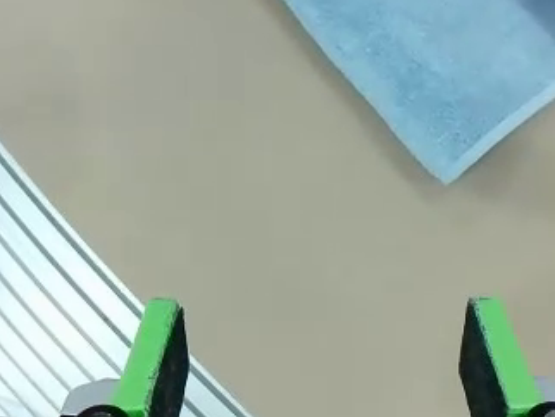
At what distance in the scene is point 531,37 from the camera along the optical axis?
34.8 centimetres

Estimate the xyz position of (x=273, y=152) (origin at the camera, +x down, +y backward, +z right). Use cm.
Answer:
(-3.5, -38.7, -0.3)

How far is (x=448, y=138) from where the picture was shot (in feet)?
1.186

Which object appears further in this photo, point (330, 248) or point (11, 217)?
point (11, 217)

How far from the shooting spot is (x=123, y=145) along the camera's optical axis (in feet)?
1.323

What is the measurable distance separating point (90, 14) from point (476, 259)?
29.9 cm

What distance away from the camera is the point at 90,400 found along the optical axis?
0.108 meters

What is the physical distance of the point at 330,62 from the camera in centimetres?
37.4

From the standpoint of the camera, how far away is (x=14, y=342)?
0.596 metres

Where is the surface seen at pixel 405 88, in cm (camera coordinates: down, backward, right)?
(-7.1, -36.5, 7.7)

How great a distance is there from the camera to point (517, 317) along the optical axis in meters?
0.372

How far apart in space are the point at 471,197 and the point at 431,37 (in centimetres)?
10.0

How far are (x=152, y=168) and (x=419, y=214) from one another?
0.172m

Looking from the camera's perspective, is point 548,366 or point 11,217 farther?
point 11,217

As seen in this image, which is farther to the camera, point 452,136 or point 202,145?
point 202,145

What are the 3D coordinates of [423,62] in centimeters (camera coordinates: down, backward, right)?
(-8.7, -36.2, 8.7)

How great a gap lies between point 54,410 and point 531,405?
0.592 meters

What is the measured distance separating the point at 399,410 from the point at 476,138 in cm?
18.2

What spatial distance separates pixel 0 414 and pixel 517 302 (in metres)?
0.538

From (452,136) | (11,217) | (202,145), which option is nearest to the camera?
(452,136)

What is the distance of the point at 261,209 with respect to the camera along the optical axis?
392mm

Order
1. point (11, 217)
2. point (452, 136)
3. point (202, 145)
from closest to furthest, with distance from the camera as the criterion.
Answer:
point (452, 136)
point (202, 145)
point (11, 217)

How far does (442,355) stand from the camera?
383 millimetres
